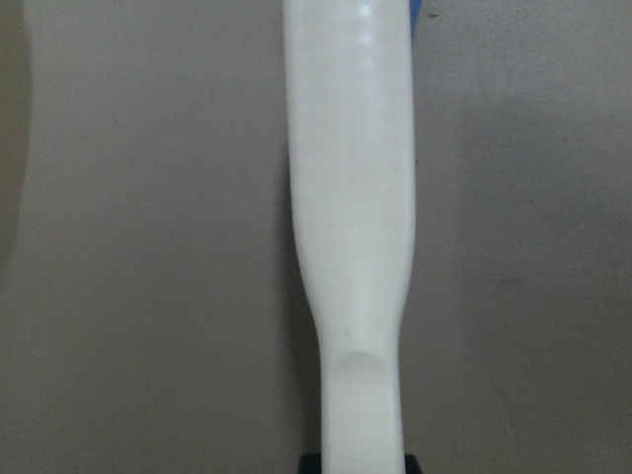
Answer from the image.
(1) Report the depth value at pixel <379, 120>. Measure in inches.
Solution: approximately 4.9 inches
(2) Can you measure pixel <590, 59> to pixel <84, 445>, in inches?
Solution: approximately 14.0 inches
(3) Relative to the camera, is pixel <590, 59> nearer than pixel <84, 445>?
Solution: yes
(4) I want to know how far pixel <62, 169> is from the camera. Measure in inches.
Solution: approximately 11.2 inches
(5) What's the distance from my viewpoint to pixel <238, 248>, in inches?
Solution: approximately 10.3 inches
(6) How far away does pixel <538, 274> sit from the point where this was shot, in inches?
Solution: approximately 9.1 inches
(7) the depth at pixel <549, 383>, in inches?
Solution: approximately 9.0 inches
